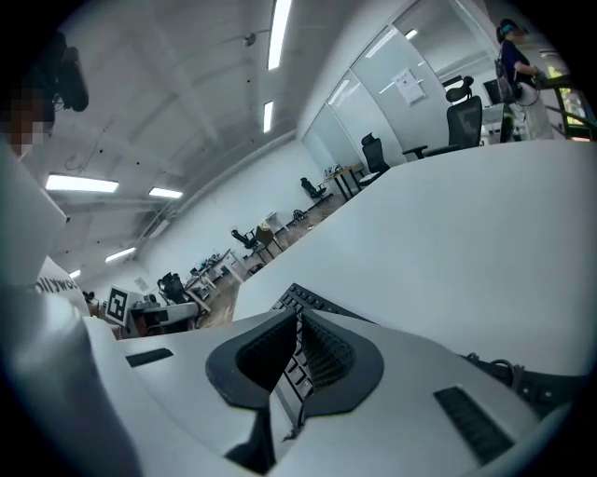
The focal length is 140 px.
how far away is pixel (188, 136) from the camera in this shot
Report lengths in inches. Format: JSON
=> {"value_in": 105.2}
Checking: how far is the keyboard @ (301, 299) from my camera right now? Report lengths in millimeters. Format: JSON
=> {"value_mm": 265}
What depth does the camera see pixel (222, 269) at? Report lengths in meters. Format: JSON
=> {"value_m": 5.017}
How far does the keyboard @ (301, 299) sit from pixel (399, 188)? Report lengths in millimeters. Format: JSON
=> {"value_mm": 492}
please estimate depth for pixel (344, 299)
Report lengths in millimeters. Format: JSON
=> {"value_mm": 216}
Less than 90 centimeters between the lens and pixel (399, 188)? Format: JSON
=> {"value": true}
